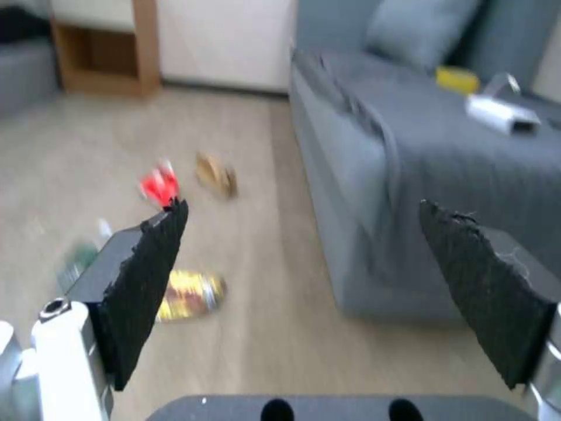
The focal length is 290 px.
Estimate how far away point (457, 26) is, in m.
1.021
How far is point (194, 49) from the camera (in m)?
1.761
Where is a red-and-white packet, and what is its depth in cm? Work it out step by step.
Position in the image: (158, 185)
Opposite edges: (149, 198), (174, 175)
Apparent size = sqrt((174 - 149)**2 + (198 - 175)**2) = 34 px
Actual size ~ 9.4 cm
Distance from the camera = focal length * actual size / apparent size = 290 * 9.4 / 34 = 80.2 cm
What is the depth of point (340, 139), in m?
0.585
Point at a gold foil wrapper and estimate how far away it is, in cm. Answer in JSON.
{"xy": [190, 296], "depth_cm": 59.0}
